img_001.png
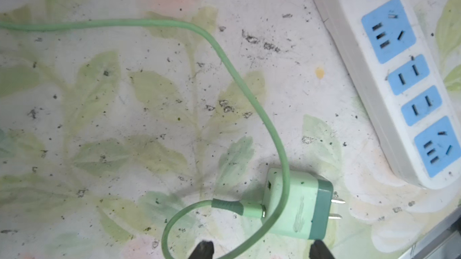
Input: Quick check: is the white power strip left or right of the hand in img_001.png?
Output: right
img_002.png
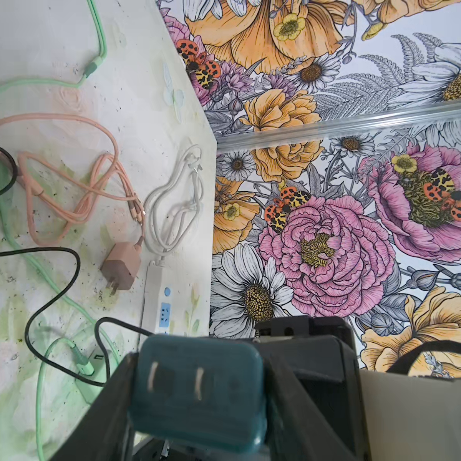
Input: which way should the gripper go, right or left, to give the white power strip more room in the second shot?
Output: right
